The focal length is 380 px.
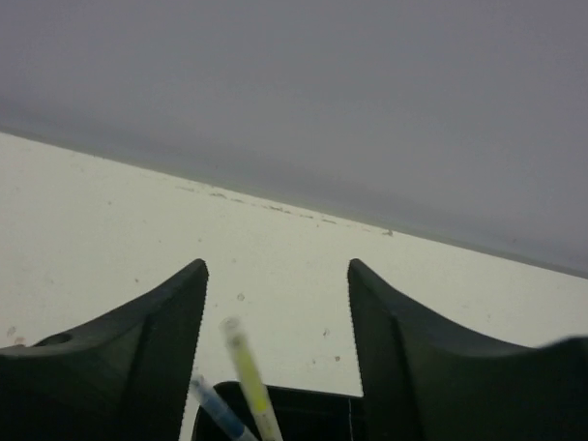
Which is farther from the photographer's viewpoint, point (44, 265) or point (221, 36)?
point (221, 36)

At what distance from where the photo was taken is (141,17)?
0.387m

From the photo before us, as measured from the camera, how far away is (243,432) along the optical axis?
0.647 feet

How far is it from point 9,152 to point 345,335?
41.9 centimetres

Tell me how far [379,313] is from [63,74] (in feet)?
1.548

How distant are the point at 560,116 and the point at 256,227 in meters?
0.388

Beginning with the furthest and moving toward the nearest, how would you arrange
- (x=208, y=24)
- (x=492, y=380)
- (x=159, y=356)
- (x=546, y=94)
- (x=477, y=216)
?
(x=477, y=216)
(x=546, y=94)
(x=208, y=24)
(x=159, y=356)
(x=492, y=380)

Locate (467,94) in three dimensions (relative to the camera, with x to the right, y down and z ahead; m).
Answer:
(0.200, -0.145, 0.433)

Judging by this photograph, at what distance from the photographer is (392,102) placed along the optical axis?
0.440 metres

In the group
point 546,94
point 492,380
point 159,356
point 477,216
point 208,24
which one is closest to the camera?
point 492,380

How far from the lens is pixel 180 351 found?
116mm

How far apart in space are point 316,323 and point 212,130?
0.873ft

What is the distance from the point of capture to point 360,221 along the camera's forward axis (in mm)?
529

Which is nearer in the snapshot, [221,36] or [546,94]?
[221,36]

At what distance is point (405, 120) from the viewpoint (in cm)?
45.5

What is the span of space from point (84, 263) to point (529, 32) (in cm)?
49.8

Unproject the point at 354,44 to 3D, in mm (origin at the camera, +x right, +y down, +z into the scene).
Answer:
(64, -186, 399)

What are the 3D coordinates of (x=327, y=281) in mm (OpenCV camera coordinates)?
(37, 68, 417)

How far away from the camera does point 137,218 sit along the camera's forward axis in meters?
0.405

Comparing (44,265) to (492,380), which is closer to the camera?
(492,380)

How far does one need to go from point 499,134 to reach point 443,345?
0.474 meters

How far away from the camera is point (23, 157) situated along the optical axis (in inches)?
16.59

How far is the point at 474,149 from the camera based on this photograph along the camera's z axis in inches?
18.90
